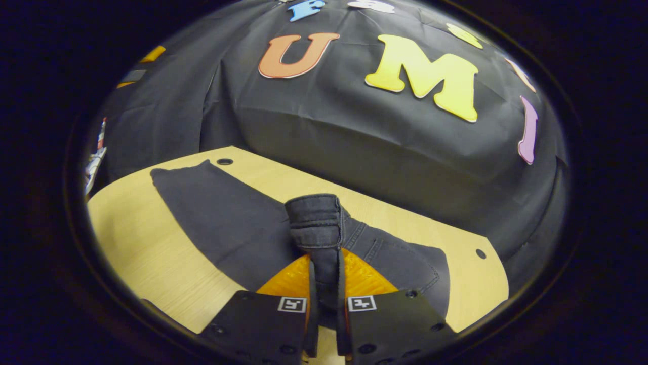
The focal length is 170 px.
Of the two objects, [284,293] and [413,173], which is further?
[413,173]

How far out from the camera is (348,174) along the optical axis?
55.9 cm

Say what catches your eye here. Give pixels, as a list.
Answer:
- table (146, 258)
- jeans (228, 223)
- pocket stitching (405, 258)

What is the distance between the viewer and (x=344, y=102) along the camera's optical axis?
1.490 ft

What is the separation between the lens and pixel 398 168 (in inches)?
19.05

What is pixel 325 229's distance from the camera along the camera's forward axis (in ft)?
0.462

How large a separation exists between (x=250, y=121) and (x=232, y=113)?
4.71 inches

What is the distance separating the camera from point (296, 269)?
11.4 cm

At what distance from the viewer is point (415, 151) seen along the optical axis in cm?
43.5

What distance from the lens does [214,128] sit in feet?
1.989

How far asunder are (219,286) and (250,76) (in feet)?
2.580

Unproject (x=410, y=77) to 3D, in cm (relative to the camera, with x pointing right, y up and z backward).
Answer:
(26.4, 38.4, -34.0)

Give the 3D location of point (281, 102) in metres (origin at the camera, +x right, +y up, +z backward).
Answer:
(-0.167, 0.363, -0.524)

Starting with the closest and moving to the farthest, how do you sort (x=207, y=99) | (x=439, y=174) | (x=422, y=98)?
(x=422, y=98) < (x=439, y=174) < (x=207, y=99)

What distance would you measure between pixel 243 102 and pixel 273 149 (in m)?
0.294

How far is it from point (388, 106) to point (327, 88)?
0.216m

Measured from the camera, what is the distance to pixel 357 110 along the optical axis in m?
0.450

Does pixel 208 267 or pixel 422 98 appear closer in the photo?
pixel 208 267
